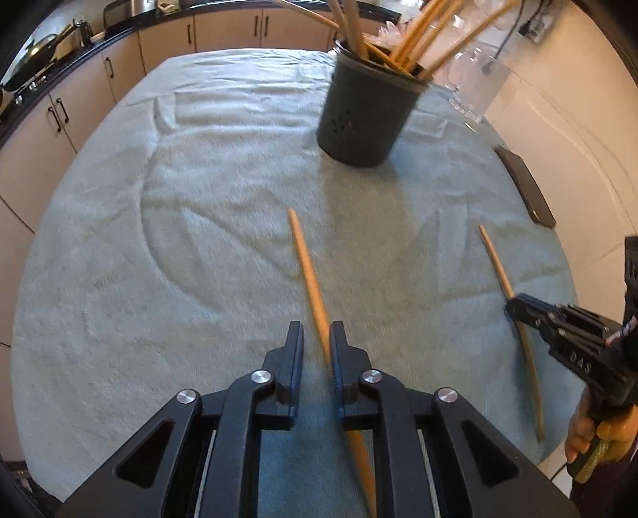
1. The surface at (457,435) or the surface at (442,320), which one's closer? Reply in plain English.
The surface at (457,435) is the nearer one.
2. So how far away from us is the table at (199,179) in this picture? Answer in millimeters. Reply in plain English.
175mm.
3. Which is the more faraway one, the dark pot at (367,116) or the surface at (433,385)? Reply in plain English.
The dark pot at (367,116) is the farther one.
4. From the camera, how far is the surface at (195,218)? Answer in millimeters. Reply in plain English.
The surface at (195,218) sits about 161mm away.
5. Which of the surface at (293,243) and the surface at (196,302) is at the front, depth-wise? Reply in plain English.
The surface at (196,302) is the nearer one.
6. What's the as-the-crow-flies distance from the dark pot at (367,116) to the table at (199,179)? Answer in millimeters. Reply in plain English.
142mm or so.
